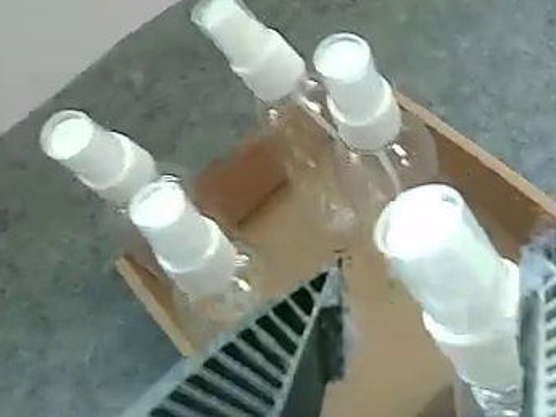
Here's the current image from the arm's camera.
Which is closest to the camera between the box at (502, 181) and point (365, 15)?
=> The box at (502, 181)
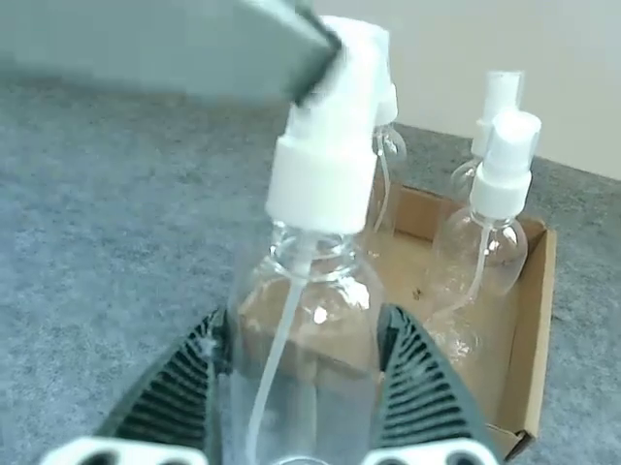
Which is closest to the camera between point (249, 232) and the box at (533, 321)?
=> The box at (533, 321)
